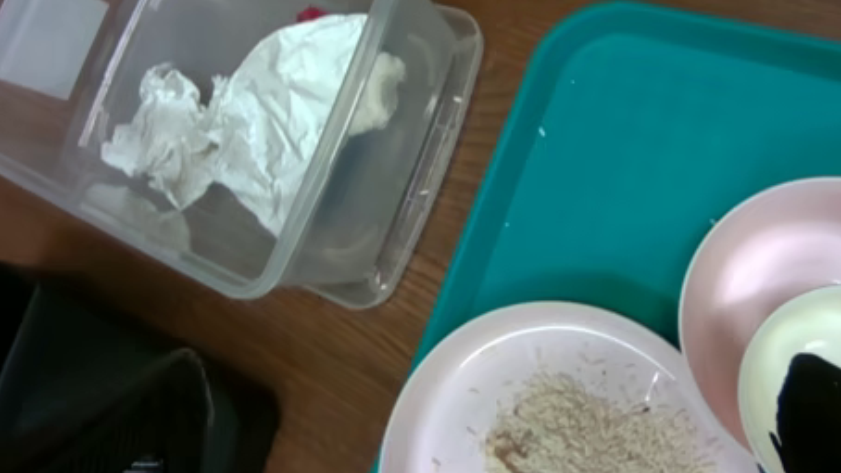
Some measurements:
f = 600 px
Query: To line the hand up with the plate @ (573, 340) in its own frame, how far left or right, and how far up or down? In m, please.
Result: 0.040 metres right, then 0.136 metres down
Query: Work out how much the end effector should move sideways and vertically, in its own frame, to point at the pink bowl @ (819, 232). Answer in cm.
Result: 14.1 centimetres right, then 6.4 centimetres down
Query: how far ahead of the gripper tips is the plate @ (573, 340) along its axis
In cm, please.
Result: 16.8 centimetres
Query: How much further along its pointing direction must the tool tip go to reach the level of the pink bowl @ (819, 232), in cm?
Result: 15.3 centimetres
